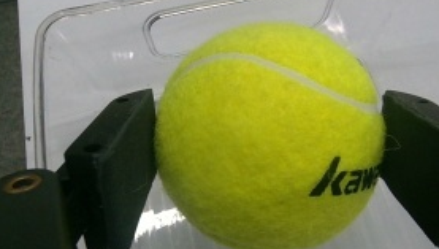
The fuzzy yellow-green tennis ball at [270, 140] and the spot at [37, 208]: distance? I get 4 cm.
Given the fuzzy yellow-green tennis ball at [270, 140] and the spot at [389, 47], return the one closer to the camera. The fuzzy yellow-green tennis ball at [270, 140] is closer to the camera.
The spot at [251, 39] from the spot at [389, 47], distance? I get 17 cm.
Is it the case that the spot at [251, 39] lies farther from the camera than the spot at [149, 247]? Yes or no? no
